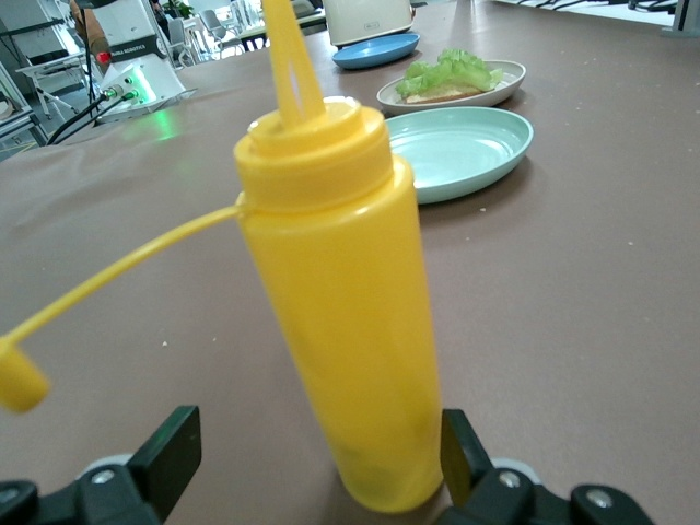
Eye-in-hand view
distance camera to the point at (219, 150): 0.628 m.
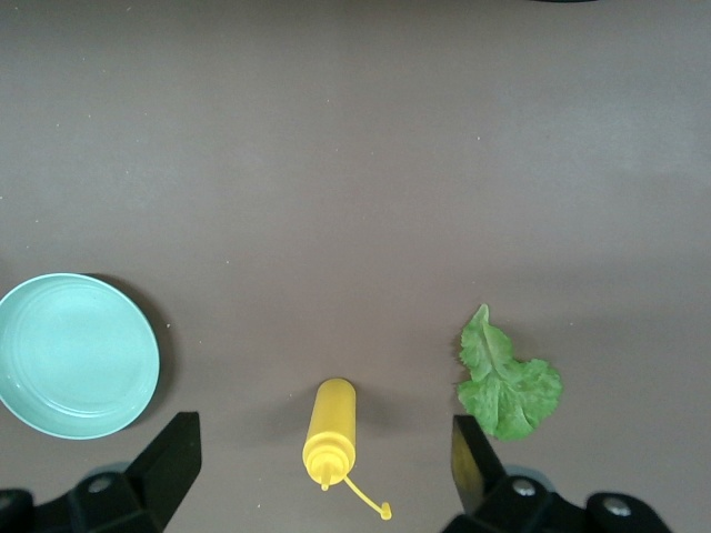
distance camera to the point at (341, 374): 0.517 m.
